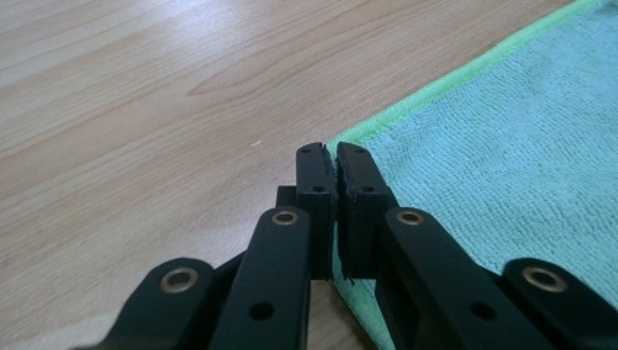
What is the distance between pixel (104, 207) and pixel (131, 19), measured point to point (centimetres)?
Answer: That's roughly 9.7 centimetres.
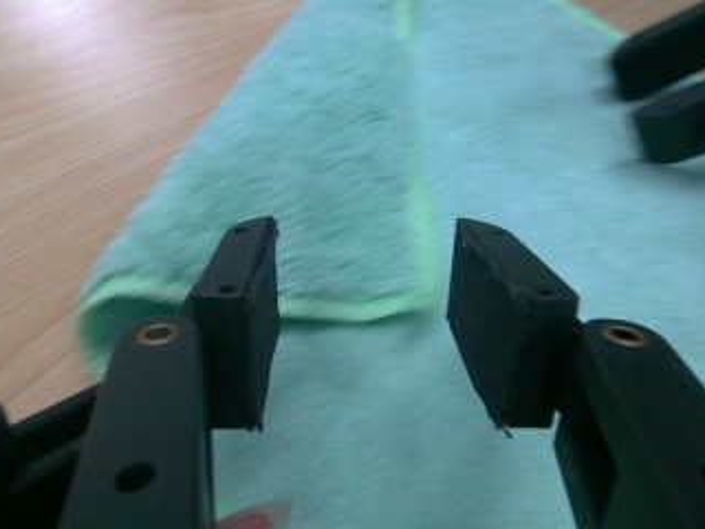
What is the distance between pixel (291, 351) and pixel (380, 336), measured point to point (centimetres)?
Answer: That's roughly 2.6 centimetres.
